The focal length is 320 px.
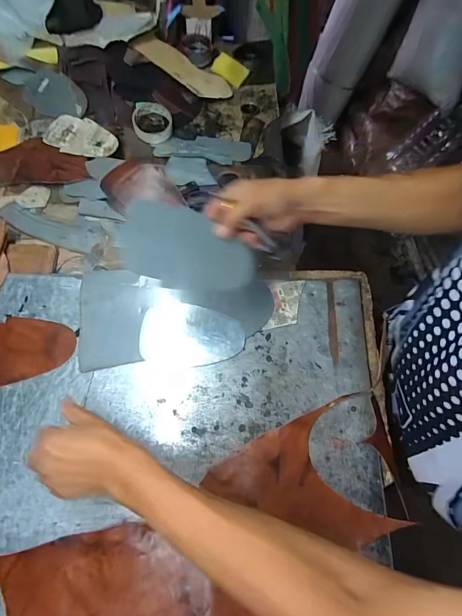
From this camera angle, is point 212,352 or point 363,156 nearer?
point 212,352

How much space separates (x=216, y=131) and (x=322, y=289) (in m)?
0.47

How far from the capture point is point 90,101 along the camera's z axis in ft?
2.35

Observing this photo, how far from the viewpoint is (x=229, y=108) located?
2.543 ft

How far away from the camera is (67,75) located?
0.75m

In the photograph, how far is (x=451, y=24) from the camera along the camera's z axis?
4.179ft

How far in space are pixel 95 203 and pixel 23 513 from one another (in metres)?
0.51

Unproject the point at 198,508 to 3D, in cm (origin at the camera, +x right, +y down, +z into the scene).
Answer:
(-2.9, 17.7, 28.5)

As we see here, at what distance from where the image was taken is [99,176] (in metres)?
0.64

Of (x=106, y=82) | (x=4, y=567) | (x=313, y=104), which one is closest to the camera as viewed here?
(x=4, y=567)

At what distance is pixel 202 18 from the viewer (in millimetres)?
814

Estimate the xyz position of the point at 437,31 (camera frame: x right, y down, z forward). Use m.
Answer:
(0.826, -1.105, 1.291)

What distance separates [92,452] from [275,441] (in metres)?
0.24

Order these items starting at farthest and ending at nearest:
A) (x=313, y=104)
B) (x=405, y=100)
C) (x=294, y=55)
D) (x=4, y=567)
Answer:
1. (x=313, y=104)
2. (x=405, y=100)
3. (x=294, y=55)
4. (x=4, y=567)

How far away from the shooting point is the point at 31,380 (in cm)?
48.5

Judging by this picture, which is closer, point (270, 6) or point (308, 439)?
point (308, 439)

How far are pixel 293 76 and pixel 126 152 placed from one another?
603mm

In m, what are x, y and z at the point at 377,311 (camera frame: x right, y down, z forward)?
(0.762, 0.019, 1.684)

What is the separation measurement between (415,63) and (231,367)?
166.6 cm

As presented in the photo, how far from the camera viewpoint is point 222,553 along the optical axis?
25.6 centimetres

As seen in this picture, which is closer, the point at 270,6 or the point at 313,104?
the point at 270,6

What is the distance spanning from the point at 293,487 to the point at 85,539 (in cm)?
27.1

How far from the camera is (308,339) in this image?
1.641ft
